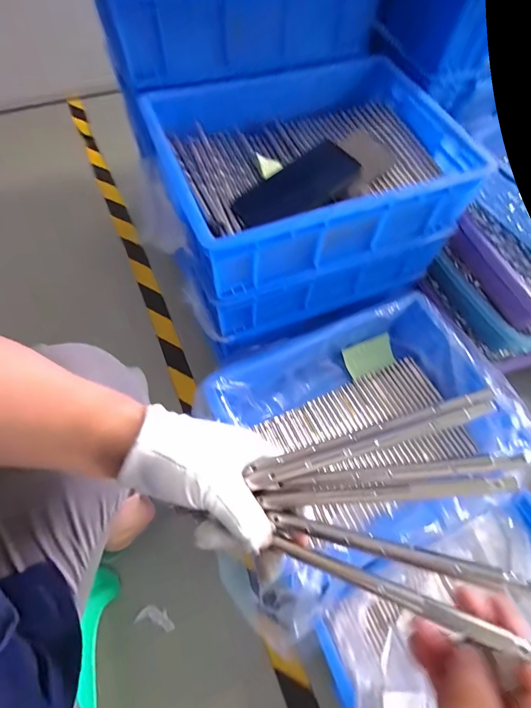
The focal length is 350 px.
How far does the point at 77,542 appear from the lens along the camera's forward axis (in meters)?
0.320

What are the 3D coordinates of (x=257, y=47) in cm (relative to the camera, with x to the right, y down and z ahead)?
(-1.3, -48.3, 55.4)

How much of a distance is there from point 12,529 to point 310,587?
1.035ft

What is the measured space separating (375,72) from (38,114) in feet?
3.561

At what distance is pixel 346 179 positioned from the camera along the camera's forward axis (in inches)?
17.55

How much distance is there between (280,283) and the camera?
0.488 metres

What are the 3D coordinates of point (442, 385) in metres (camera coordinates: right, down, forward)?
(0.293, 0.052, 0.582)

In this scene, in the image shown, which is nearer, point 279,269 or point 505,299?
point 279,269

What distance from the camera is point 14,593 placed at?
0.946 feet

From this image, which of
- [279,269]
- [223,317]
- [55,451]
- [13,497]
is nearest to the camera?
[55,451]

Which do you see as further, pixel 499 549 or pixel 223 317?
pixel 499 549

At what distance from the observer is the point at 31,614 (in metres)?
0.295

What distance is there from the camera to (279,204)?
0.464 metres

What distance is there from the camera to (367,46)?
563 millimetres

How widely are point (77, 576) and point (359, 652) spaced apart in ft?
1.273

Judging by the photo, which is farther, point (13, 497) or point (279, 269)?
point (279, 269)

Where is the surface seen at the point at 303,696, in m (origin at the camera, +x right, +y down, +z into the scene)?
(0.059, 0.529, 0.544)

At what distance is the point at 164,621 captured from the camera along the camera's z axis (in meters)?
0.567

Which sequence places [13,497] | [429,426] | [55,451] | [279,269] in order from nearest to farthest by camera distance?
1. [429,426]
2. [55,451]
3. [13,497]
4. [279,269]

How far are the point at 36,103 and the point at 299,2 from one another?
110.4 cm

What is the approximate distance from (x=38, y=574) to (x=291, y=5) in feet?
2.498

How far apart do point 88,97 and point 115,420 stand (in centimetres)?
138.8

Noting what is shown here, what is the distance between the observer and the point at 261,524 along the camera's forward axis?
21.1cm
